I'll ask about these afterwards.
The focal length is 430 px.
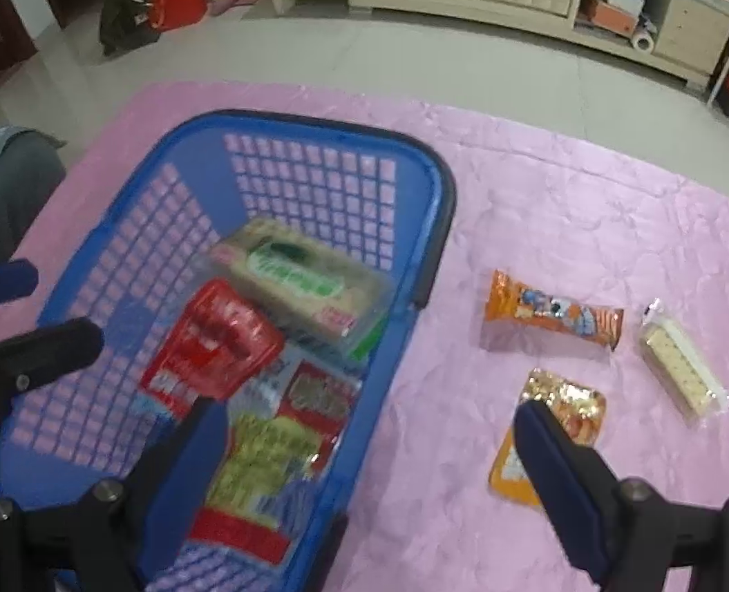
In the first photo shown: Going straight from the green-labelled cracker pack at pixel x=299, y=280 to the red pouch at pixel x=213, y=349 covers 6.4 centimetres.
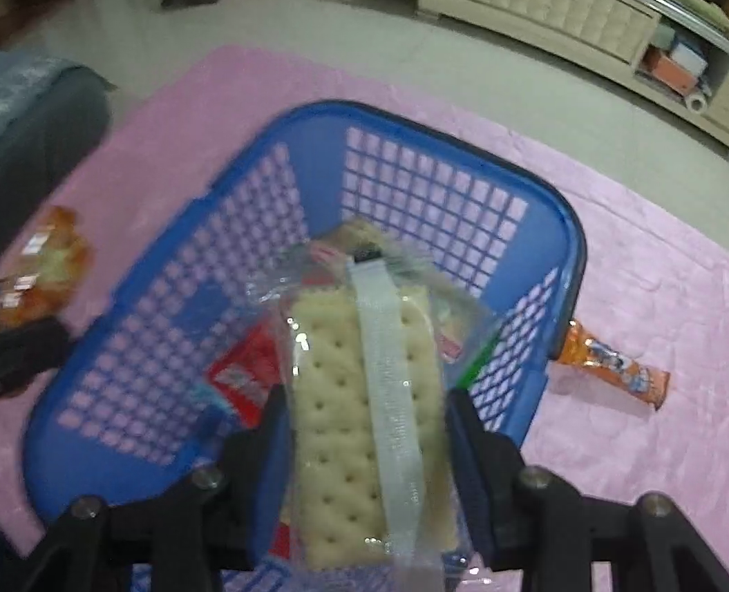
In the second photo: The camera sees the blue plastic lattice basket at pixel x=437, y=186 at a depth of 23.2 centimetres.
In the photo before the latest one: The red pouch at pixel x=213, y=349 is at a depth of 23.1 centimetres.
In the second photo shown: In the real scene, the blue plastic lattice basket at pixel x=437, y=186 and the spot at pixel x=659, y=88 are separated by 147.0 centimetres, point to point.
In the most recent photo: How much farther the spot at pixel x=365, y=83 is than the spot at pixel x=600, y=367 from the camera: 17.0 centimetres.
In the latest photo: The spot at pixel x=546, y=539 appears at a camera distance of 5.9 centimetres.
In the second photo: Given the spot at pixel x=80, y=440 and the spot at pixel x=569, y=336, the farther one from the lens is the spot at pixel x=569, y=336.
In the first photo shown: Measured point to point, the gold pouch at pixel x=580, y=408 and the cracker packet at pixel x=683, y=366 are 9.6 centimetres apart.
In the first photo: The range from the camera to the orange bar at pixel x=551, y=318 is 26.2 centimetres.
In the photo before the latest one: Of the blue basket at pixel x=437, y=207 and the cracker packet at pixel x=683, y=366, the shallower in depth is the blue basket.
